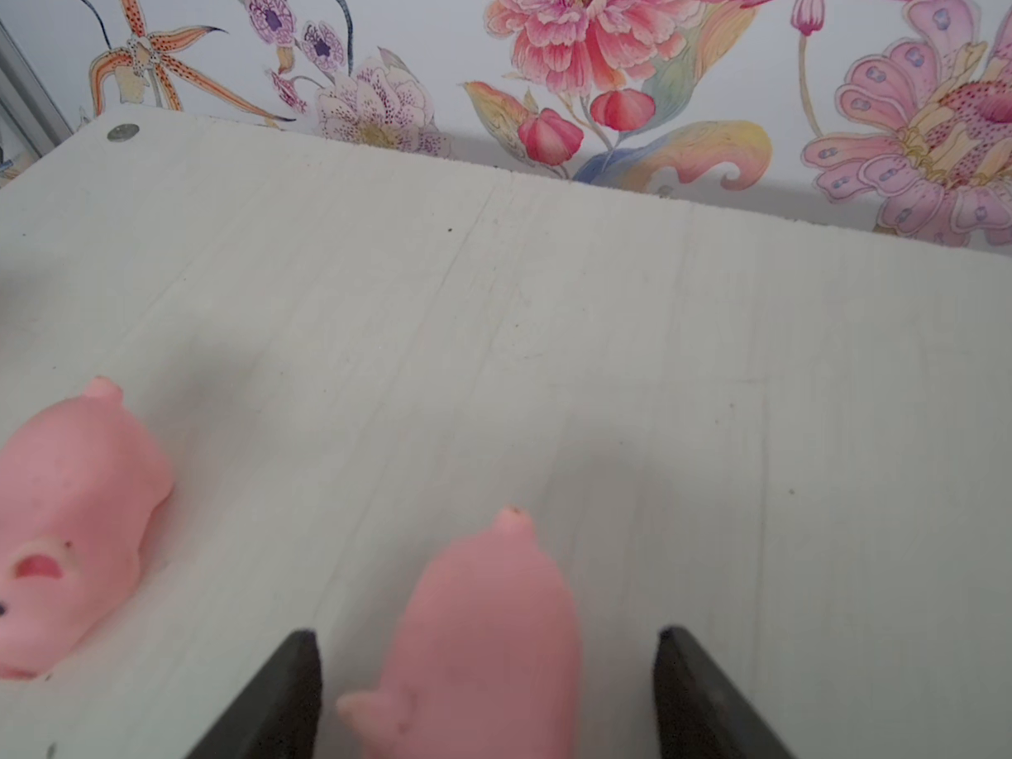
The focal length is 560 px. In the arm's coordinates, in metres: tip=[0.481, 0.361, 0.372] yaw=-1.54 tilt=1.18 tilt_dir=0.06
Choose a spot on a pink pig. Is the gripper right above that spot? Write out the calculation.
Pink pig: at (462, 725)
Spot straight below the gripper: (488, 664)
Gap right in the picture ~ -0.002 m
Gap up in the picture ~ -0.012 m
Picture right, in the arm's axes = (cos(yaw), sin(yaw)) = (cos(-1.54), sin(-1.54)) = (0.031, -1.000)
Picture up, in the arm's axes = (-sin(yaw), cos(yaw)) = (1.000, 0.031)
Move = gap right * picture right + gap up * picture up = -0.002 * (0.031, -1.000) + (-0.012) * (1.000, 0.031) = (-0.012, 0.002) m
Goal = tip + move = (0.481, 0.361) + (-0.012, 0.002) = (0.469, 0.363) m
Length of the move = sqrt((-0.012)**2 + 0.002**2) = 0.012 m
Lined up (within 0.02 m)? 0.012 < 0.02, so yes
